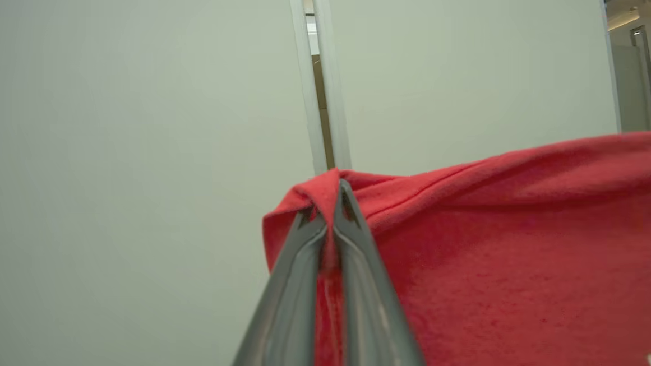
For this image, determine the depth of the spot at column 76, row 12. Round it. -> 20 inches
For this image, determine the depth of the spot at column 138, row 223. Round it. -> 21 inches
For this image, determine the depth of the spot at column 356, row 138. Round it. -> 27 inches
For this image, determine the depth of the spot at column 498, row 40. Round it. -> 31 inches
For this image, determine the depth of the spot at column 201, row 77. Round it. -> 22 inches
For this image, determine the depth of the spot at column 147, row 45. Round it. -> 21 inches
